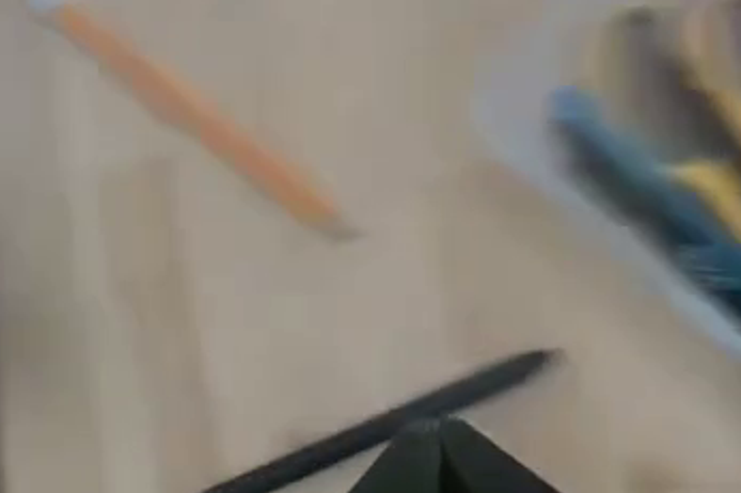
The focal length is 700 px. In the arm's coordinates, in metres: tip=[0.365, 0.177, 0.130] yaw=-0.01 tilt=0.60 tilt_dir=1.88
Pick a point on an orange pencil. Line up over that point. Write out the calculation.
Orange pencil: pixel (180, 105)
Where the gripper would land: (483, 471)
Gap right in the picture ≈ -0.118 m
Gap up in the picture ≈ 0.149 m
Picture right, in the arm's axes = (cos(yaw), sin(yaw)) = (cos(-0.01), sin(-0.01)) = (1.000, -0.010)
Picture up, in the arm's axes = (-sin(yaw), cos(yaw)) = (0.010, 1.000)
Move = gap right · picture right + gap up · picture up = -0.118 · (1.000, -0.010) + 0.149 · (0.010, 1.000) = (-0.117, 0.150) m
Target = tip + move = (0.365, 0.177) + (-0.117, 0.150) = (0.248, 0.327) m
Length of the move = √((-0.117)² + 0.150²) = 0.190 m
Lined up before moving (within 0.02 m)? 0.190 ≥ 0.02, so no
